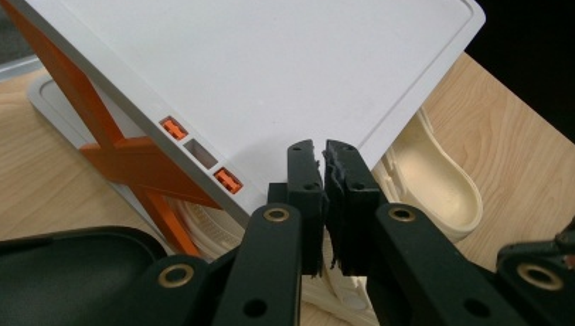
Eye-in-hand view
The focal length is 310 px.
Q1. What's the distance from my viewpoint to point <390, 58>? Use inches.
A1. approximately 6 inches

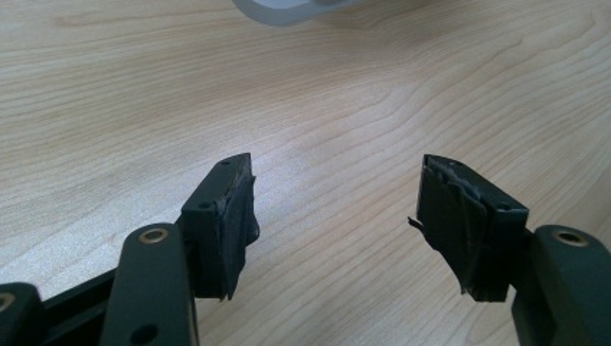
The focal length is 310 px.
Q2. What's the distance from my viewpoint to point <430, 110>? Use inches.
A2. approximately 8 inches

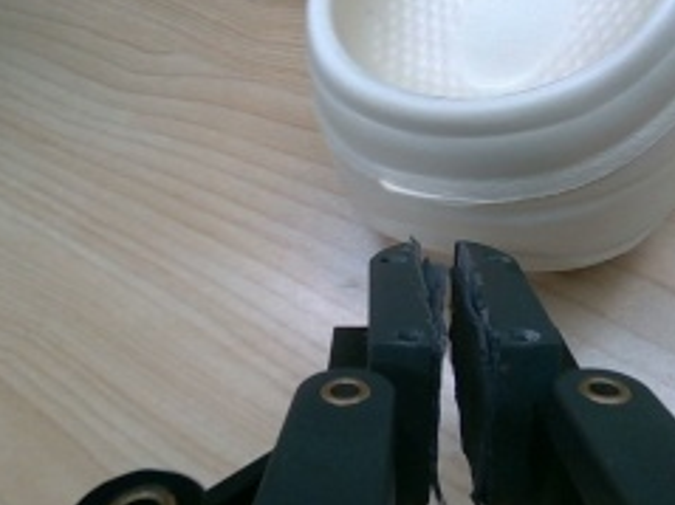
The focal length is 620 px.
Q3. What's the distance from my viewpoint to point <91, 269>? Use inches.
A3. approximately 8 inches

